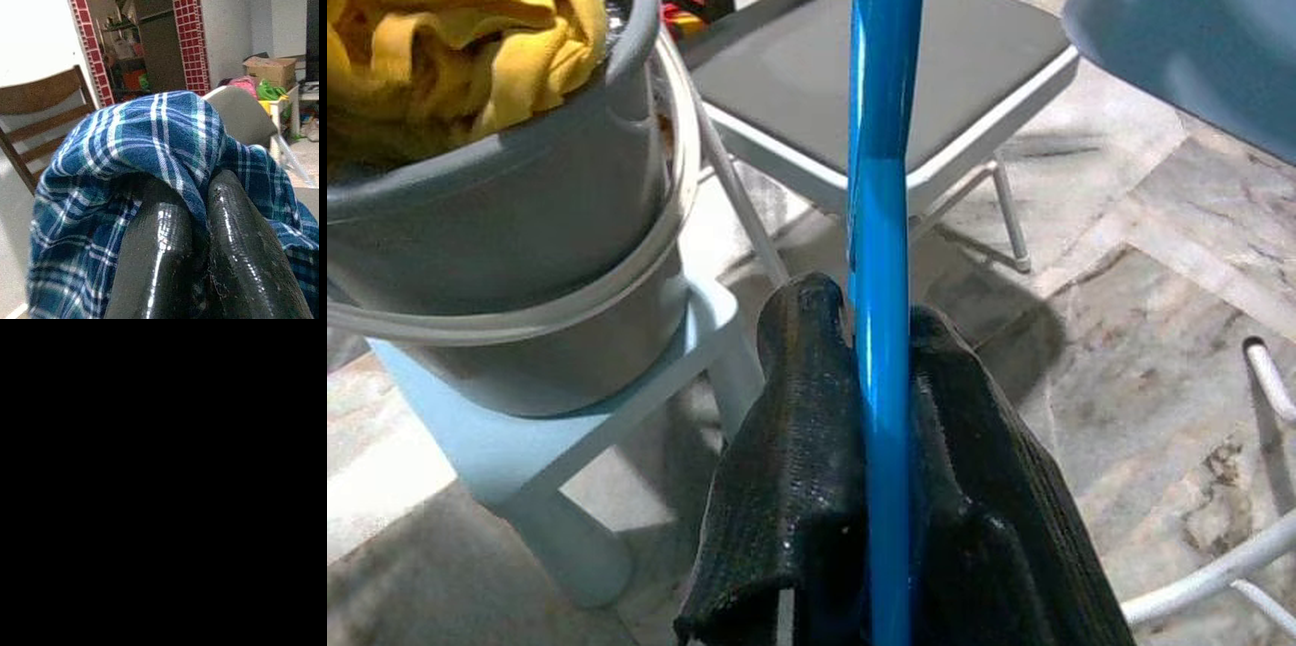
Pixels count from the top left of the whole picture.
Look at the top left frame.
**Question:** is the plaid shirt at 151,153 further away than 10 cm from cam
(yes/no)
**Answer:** no

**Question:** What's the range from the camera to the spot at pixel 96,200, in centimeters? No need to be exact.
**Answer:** about 10 cm

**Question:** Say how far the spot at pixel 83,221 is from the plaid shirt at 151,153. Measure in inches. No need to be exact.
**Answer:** about 2 in

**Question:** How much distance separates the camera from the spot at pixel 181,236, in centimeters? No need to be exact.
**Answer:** about 6 cm

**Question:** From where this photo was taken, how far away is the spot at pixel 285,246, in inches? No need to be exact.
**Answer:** about 4 in

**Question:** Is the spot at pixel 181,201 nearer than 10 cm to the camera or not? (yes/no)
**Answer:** yes

